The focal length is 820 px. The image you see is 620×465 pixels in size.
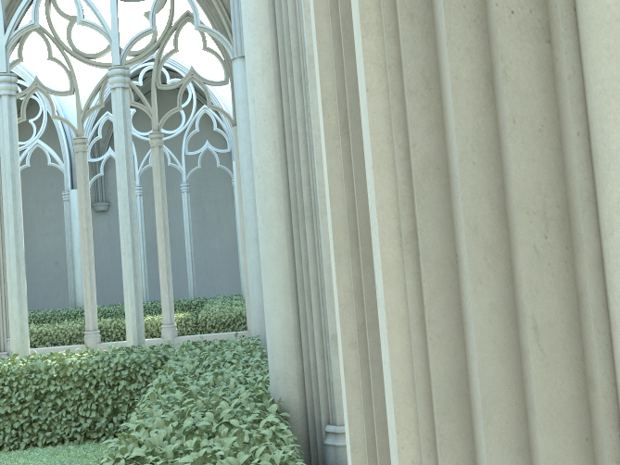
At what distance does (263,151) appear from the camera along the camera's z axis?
4.68 metres

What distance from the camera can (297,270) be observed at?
462cm

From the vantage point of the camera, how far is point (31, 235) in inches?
1020

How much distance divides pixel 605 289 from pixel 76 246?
21833 mm

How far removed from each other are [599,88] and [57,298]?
87.1ft

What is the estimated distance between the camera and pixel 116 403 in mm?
8146

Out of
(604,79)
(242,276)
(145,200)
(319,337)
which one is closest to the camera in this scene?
(604,79)

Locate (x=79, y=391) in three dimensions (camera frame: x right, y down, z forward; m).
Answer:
(-2.26, 1.55, 8.01)

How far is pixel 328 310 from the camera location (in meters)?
4.45

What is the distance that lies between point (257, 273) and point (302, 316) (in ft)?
15.3

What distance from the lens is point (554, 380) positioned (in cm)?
82

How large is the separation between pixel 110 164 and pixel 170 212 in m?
2.49

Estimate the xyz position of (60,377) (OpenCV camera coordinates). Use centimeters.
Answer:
(-246, 143, 807)

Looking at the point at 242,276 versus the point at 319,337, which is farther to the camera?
the point at 242,276

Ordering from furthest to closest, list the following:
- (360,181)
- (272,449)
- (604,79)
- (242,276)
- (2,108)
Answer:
(242,276), (2,108), (272,449), (360,181), (604,79)

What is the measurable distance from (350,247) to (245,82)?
8.22 metres

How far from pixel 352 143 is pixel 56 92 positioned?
44.1ft

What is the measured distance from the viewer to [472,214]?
849 mm

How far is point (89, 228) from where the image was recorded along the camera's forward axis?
13.7 m

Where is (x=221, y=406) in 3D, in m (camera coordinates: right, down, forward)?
(-0.48, 0.94, 4.49)

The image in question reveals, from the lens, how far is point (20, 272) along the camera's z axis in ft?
29.8

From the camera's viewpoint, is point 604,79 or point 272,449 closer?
point 604,79

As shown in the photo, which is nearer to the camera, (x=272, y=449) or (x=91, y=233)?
(x=272, y=449)
